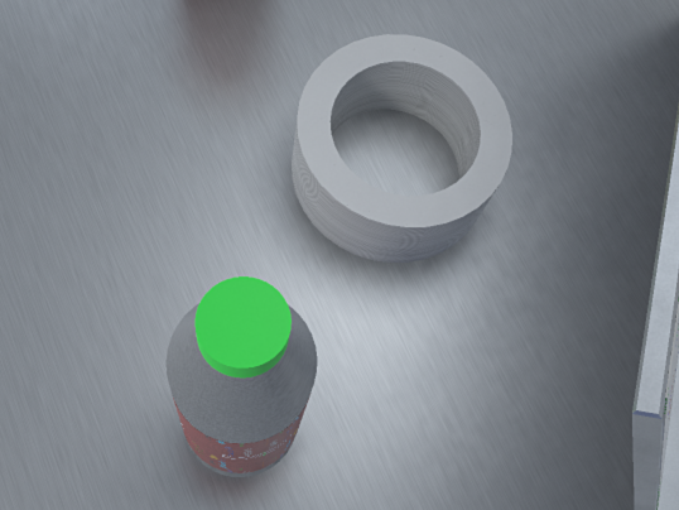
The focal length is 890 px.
| farther target (the bottle at 241,376, the surface at 18,210) | The surface at 18,210. |
| the surface at 468,277 depth (from camera) | 47.0 cm. |
| distance between the surface at 147,337 and the bottle at 241,376 | 16.7 cm. |
